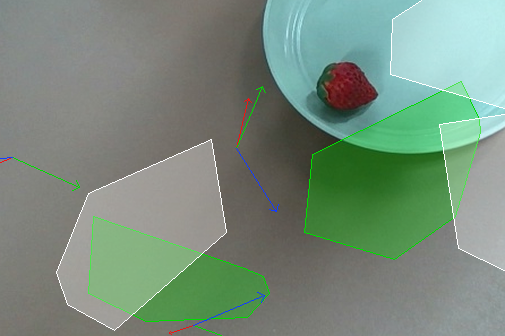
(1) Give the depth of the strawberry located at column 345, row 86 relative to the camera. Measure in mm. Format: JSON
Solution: {"result_mm": 274}
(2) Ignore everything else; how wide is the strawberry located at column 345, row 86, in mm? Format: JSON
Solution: {"result_mm": 32}
